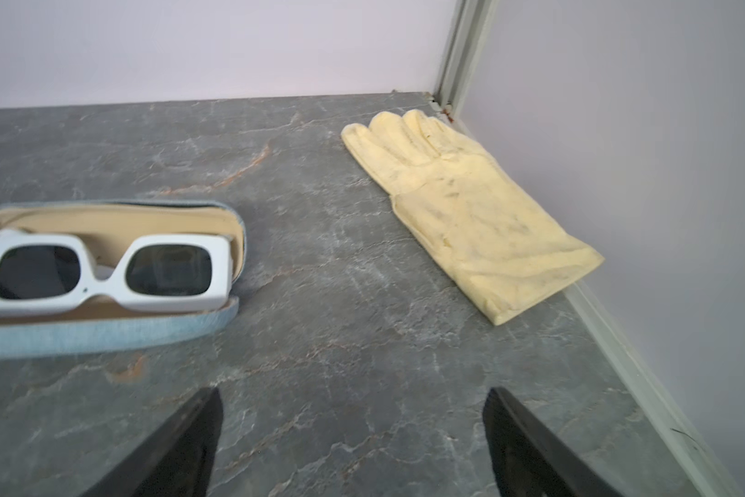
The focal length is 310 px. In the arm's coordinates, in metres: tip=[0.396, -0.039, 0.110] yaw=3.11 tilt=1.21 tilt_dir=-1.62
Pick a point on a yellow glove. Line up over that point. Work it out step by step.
Yellow glove: at (473, 207)
Spot straight below the gripper: (341, 465)
Error right in the image ≈ 0.116 m
Error up in the image ≈ 0.181 m
Image right, in the arm's axes = (cos(yaw), sin(yaw)) = (cos(3.11), sin(3.11)) = (-1.000, 0.032)
Image up, in the arm's axes = (-sin(yaw), cos(yaw)) = (-0.032, -1.000)
Move = error right · image right + error up · image up = 0.116 · (-1.000, 0.032) + 0.181 · (-0.032, -1.000) = (-0.122, -0.177) m
Target = tip + move = (0.396, -0.039) + (-0.122, -0.177) = (0.274, -0.216) m
Length of the move = √((-0.122)² + (-0.177)²) = 0.215 m
Lined up to begin with (within 0.02 m)? 0.215 ≥ 0.02, so no
